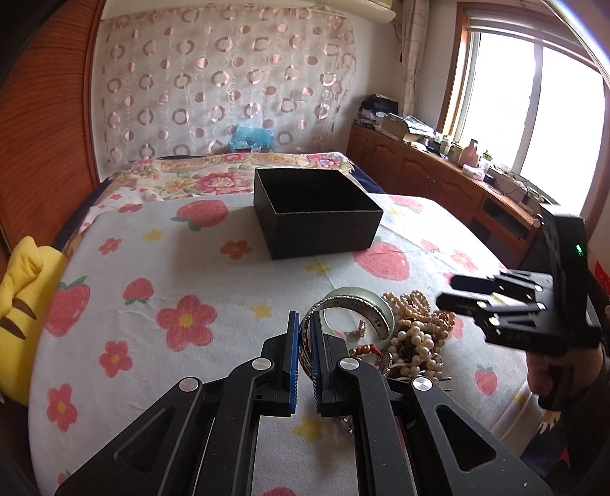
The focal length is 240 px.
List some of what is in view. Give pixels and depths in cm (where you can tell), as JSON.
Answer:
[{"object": "green jade bangle", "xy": [378, 309]}, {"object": "yellow plush", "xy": [23, 305]}, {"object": "cluttered wooden counter", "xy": [439, 168], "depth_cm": 127.4}, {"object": "open black box", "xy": [317, 214], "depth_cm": 22.6}, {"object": "silver cuff bracelet", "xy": [343, 305]}]

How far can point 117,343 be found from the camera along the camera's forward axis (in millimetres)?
143

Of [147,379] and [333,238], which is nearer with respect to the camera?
[147,379]

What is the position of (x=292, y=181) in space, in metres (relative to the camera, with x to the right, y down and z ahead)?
(-0.017, -0.112, 0.325)

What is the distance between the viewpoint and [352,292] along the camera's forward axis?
0.22m

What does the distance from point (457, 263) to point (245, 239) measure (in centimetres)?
30.5

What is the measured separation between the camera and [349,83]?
1725 millimetres

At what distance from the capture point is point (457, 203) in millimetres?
1195

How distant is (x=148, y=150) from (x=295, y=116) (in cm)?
135.1

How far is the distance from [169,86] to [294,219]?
2032 millimetres

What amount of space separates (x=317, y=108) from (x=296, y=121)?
0.768ft

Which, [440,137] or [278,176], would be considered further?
[440,137]

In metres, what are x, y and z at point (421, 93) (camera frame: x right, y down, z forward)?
(1.083, -1.539, 1.572)

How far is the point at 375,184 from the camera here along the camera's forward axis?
1.25 m

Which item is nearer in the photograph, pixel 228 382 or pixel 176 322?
pixel 228 382

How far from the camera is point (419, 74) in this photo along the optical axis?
1484 mm

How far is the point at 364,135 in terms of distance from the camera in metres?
1.93

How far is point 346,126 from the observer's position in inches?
80.14
